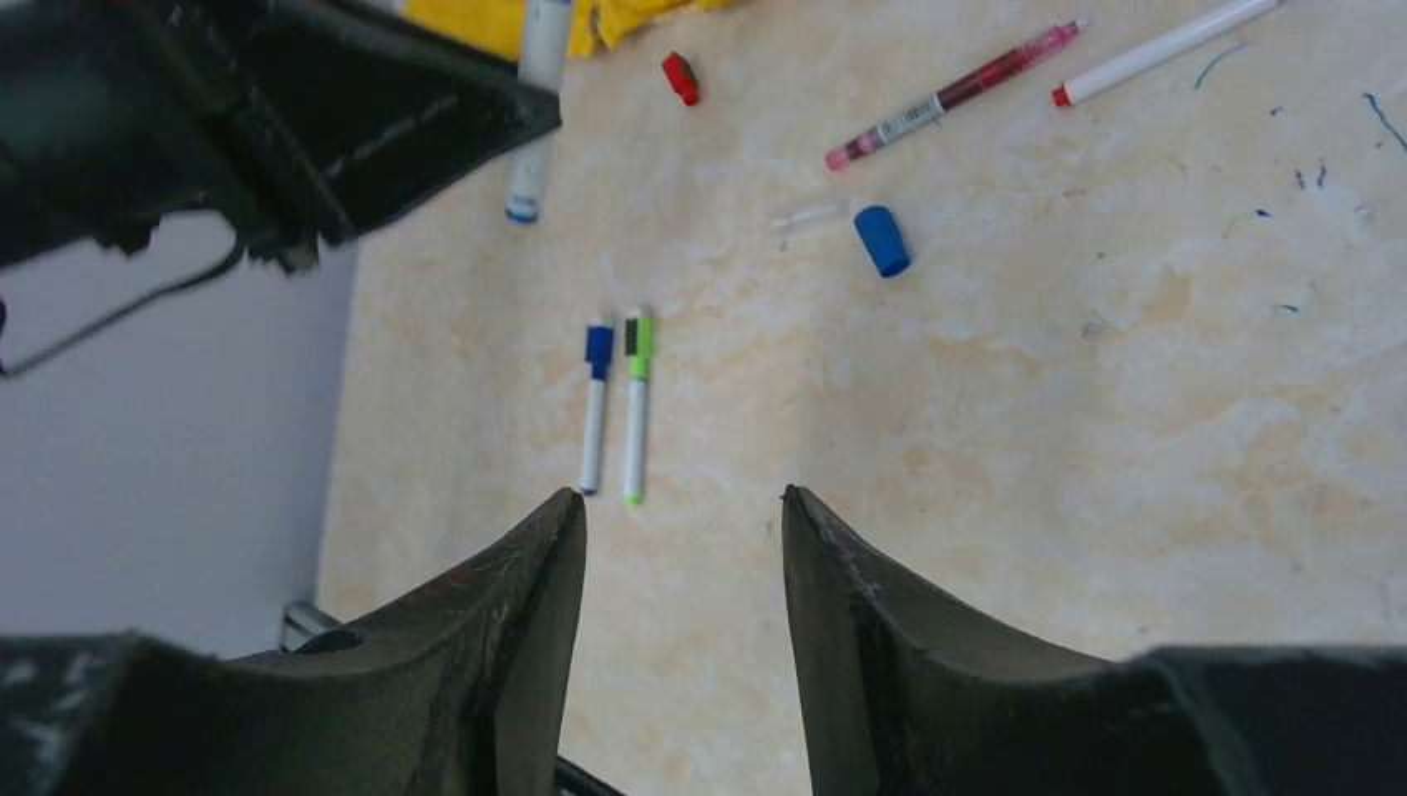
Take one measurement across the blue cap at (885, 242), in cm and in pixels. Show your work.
Real size ~ 3.3 cm
Edges: (868, 209), (901, 273)
Size in pixels = sqrt((901 - 868)**2 + (273 - 209)**2) = 72 px
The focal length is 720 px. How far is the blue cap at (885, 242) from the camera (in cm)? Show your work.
Distance from the camera = focal length * real size / size in pixels = 720 * 3.3 / 72 = 33.0 cm
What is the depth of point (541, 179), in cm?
25.6
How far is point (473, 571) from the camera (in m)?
0.098
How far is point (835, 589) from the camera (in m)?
0.095
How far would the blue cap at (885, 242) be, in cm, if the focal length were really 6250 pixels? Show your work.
Distance from the camera = focal length * real size / size in pixels = 6250 * 3.3 / 72 = 286.5 cm
